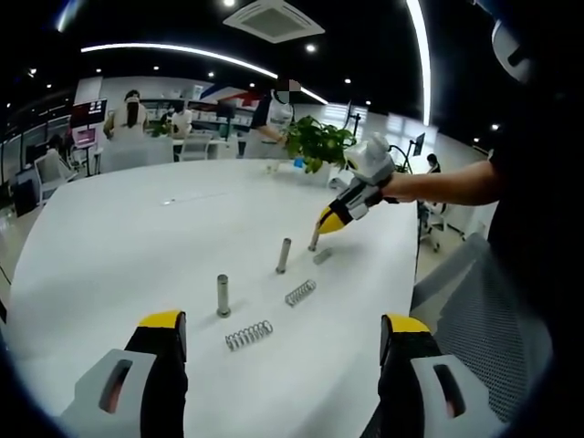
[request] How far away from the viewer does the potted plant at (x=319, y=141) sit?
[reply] 799 millimetres.
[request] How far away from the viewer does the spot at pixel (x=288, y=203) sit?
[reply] 590 millimetres.
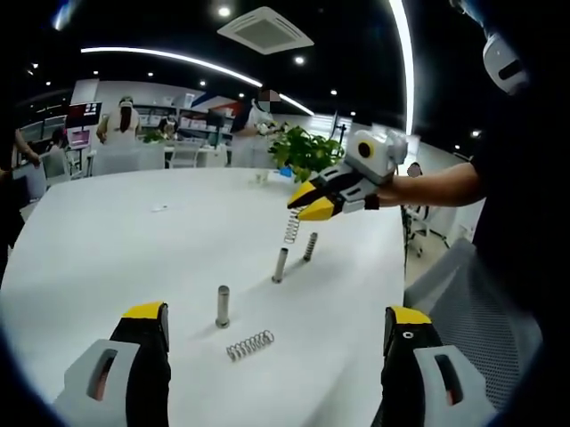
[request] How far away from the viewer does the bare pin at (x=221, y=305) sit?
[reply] 170 millimetres.
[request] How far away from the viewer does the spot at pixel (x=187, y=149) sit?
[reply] 2559 millimetres.
